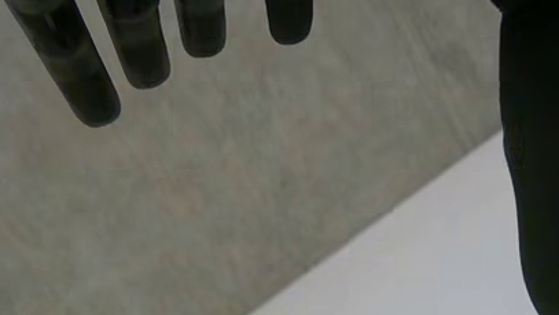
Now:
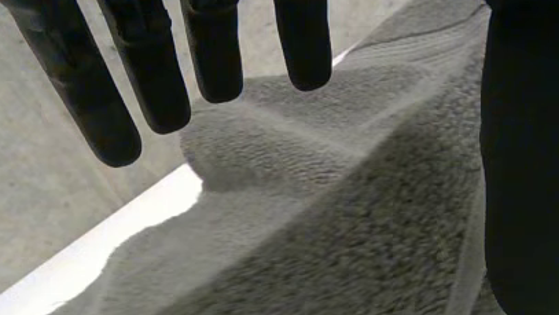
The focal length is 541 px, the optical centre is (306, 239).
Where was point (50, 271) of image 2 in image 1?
[420, 209]
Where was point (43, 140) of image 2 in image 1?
[411, 83]
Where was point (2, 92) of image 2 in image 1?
[381, 37]
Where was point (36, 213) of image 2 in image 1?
[400, 154]
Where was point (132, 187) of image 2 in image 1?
[484, 131]
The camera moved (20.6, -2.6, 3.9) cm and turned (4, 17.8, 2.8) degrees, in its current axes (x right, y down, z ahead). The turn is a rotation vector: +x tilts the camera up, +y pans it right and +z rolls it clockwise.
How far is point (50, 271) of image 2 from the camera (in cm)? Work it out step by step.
In image 1: (420, 209)
Lens distortion: small
Without the rotation = (420, 209) rotated by (-4, -17.8, -2.8) degrees = (249, 246)
Disparity in x = 249 - 50 = 199 px
Pixels from centre = 249 - 306 = -57 px
Depth = (focal length × move right - pixels from centre × move ahead) / disparity = (541 × 20.6 - (-57) × 3.9) / 199 = (11144.6 - (-222.3)) / 199 = 11366.9 / 199 = 57.1 cm
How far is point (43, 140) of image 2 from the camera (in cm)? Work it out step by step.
In image 1: (411, 83)
Lens distortion: small
Without the rotation = (411, 83) rotated by (-4, -17.8, -2.8) degrees = (234, 124)
Disparity in x = 234 - 43 = 191 px
Pixels from centre = 234 - 306 = -72 px
Depth = (focal length × move right - pixels from centre × move ahead) / disparity = (541 × 20.6 - (-72) × 3.9) / 191 = (11144.6 - (-280.8)) / 191 = 11425.4 / 191 = 59.8 cm
